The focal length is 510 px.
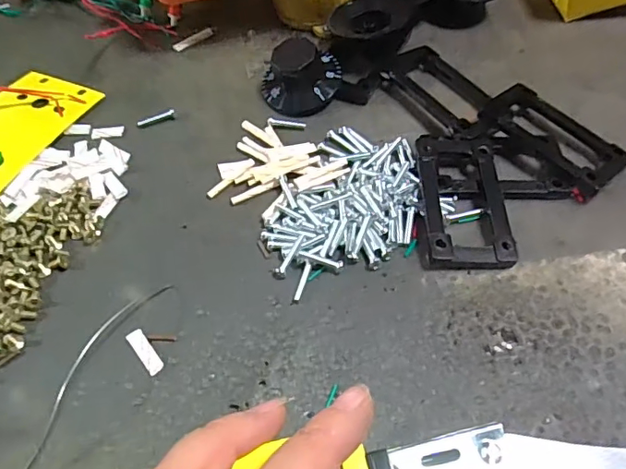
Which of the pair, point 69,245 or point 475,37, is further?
point 475,37

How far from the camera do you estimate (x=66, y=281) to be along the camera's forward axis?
0.250 m

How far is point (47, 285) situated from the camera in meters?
0.248

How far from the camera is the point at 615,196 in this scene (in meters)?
0.267

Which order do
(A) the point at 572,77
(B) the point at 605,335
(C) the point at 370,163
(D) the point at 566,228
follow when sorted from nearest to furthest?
(B) the point at 605,335 → (D) the point at 566,228 → (C) the point at 370,163 → (A) the point at 572,77

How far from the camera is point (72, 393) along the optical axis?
8.58 inches

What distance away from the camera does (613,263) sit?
24.0 cm

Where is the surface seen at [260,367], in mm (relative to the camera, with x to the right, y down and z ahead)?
(-23, 58, 222)

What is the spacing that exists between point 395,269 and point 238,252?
0.078 m

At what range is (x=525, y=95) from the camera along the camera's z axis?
300mm

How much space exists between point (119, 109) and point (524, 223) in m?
0.244

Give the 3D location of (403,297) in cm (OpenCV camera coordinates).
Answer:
(4.1, 2.9, 23.6)

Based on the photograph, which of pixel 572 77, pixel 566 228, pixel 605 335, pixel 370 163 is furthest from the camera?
pixel 572 77

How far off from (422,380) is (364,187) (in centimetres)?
10.1

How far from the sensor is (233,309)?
24.0 cm

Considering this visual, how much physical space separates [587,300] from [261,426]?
0.509 ft

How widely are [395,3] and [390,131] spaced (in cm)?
9.1

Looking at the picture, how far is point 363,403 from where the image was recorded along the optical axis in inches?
6.46

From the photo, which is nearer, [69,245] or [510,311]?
[510,311]

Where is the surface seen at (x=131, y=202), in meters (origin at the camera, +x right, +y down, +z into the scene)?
(-0.097, -0.017, 0.276)

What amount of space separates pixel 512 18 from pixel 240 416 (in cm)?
32.7

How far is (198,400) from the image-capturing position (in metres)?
0.218
